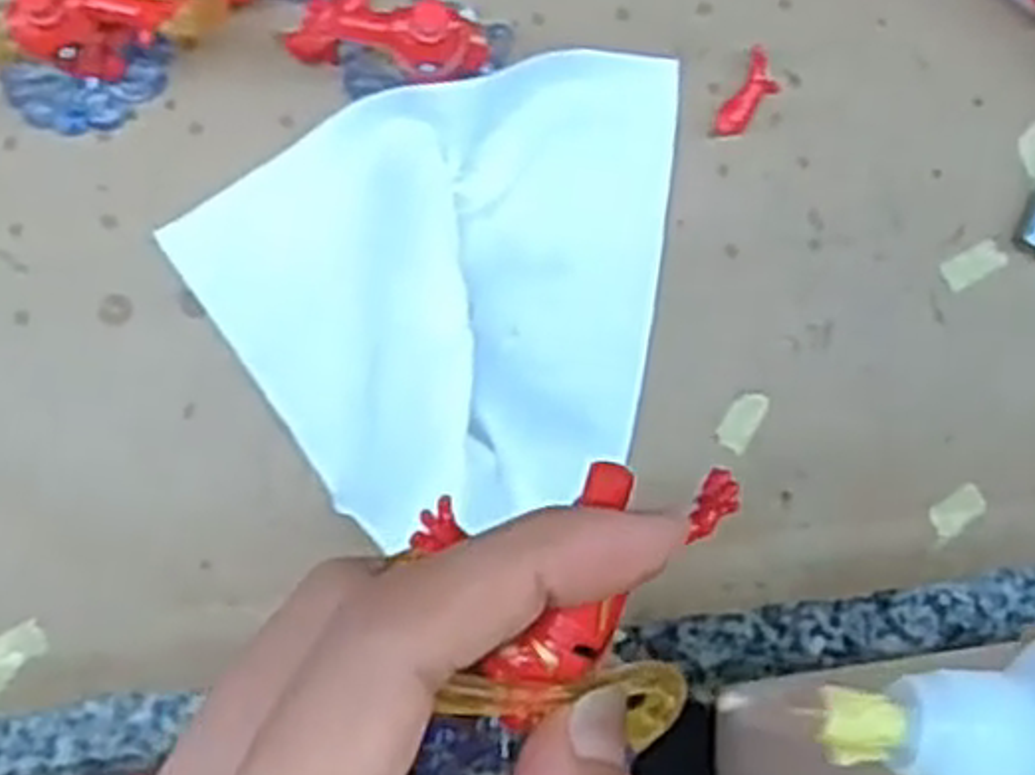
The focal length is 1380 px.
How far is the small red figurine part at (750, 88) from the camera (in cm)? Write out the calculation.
Edge pixels: (764, 51), (714, 137)
Real size ~ 2.4 cm
Apparent size = sqrt((764 - 714)**2 + (137 - 51)**2) = 99 px
Depth = focal length * real size / apparent size = 1380 * 2.4 / 99 = 33.5 cm
